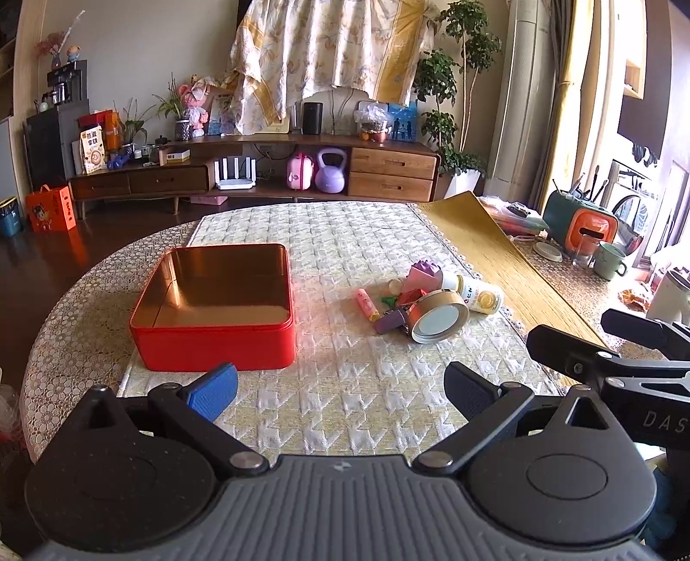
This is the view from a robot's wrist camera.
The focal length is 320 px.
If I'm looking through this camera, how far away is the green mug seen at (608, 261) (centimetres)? About 59.3 centimeters from the camera.
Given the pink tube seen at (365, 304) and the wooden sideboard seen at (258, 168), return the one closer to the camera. It's the pink tube.
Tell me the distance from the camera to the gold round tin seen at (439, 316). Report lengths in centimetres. Around 36.9 centimeters.
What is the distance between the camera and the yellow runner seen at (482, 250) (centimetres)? 64.9 centimeters, roughly.
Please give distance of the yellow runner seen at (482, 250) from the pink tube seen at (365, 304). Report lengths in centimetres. Looks like 36.3 centimeters.
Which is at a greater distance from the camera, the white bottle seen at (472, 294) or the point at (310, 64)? It's the point at (310, 64).
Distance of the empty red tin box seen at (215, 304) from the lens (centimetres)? Looks like 42.4 centimeters.
